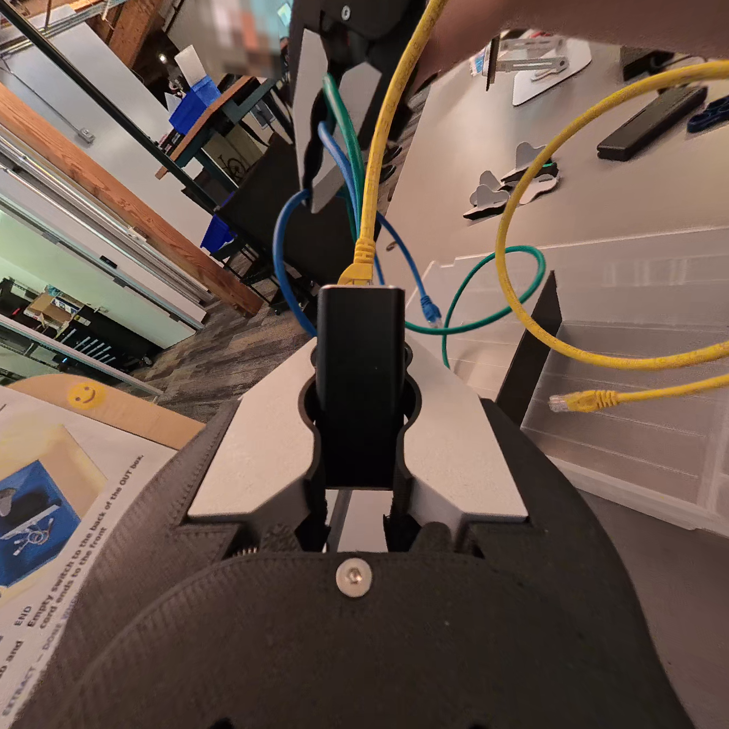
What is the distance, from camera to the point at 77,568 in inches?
9.21

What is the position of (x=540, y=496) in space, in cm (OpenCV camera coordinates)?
(3.8, 2.8, 6.6)

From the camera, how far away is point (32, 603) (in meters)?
0.217

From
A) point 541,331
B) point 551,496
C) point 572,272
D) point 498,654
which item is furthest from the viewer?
point 572,272

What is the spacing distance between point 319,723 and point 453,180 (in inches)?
36.53

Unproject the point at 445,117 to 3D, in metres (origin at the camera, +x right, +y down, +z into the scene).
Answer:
(0.278, -0.843, 1.043)

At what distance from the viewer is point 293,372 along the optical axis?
0.107 metres

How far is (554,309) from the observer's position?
34.6 centimetres

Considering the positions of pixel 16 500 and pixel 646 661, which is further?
pixel 16 500

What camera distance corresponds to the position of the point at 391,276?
65.0 cm

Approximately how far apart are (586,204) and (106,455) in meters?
0.673

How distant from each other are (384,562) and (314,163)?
0.877 ft

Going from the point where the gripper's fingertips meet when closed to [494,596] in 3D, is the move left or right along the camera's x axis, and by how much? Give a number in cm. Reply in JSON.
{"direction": "right", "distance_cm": 2.1}

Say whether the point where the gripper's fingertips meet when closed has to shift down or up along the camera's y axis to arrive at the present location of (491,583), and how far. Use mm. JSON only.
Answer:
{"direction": "down", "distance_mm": 50}

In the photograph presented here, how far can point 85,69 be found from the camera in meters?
3.790

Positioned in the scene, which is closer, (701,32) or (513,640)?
(513,640)

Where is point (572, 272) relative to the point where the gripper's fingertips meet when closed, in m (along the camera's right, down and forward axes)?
(0.216, -0.081, 0.164)

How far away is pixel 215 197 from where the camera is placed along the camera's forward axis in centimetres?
287.6

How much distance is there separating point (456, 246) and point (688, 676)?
57.3 cm

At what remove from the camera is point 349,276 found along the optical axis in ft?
0.362

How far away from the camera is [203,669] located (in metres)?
0.041

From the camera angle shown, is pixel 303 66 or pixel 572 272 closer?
pixel 303 66

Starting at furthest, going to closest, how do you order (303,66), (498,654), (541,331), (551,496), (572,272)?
(572,272)
(303,66)
(541,331)
(551,496)
(498,654)

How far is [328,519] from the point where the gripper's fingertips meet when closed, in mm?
340

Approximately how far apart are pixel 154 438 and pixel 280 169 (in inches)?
35.05

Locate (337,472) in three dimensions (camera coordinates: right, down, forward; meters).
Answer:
(-0.009, 0.034, 0.096)

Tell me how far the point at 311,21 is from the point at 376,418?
25.2 cm
